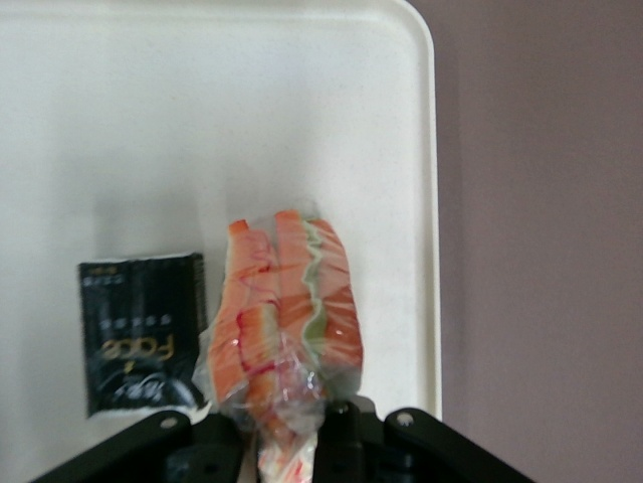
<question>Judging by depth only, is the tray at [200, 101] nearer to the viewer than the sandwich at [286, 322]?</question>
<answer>no</answer>
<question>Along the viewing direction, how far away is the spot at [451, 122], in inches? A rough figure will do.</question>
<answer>Estimated at 9 inches.</answer>
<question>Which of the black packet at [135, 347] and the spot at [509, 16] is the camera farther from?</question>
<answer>My answer is the spot at [509, 16].</answer>
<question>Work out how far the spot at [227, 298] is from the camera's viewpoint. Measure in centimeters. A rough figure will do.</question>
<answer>The depth is 13 centimeters.</answer>
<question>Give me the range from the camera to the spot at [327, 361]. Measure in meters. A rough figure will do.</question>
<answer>Estimated at 0.11 meters.</answer>
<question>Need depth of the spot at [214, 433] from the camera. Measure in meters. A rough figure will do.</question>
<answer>Approximately 0.10 meters.</answer>
